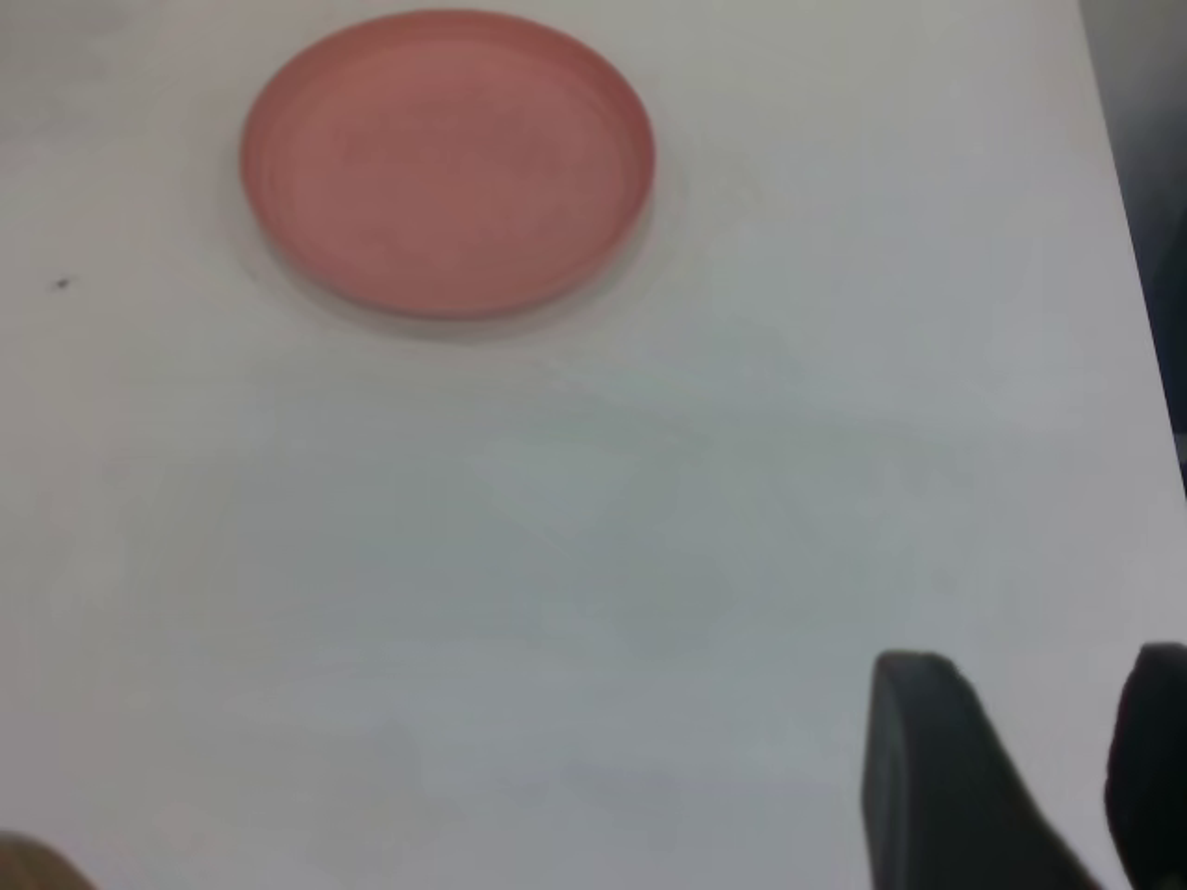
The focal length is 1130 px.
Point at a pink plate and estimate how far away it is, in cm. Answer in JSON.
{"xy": [451, 165], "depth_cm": 57.0}
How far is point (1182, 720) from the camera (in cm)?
11.4
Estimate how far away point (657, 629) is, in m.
0.453
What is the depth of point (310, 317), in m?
0.523
